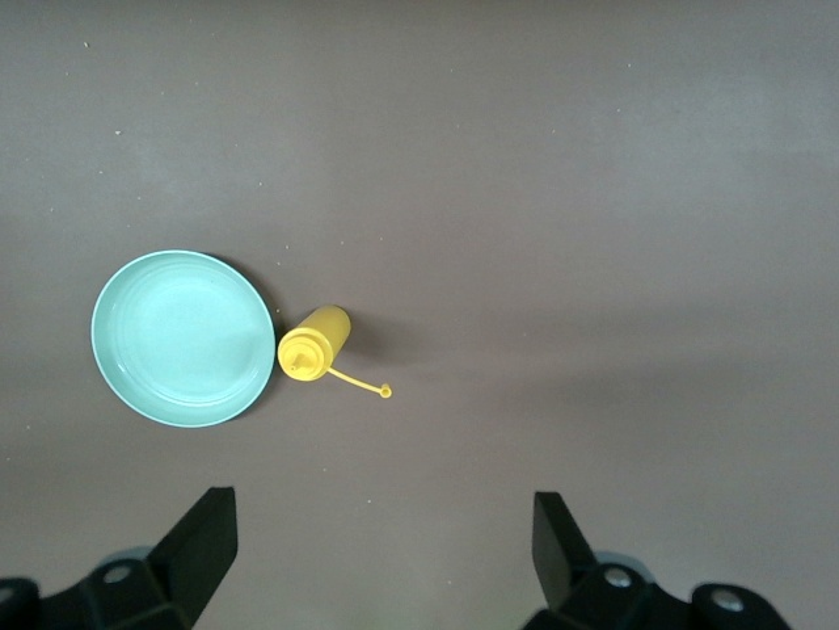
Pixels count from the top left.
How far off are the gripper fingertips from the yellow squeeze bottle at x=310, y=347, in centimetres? About 27.8 cm
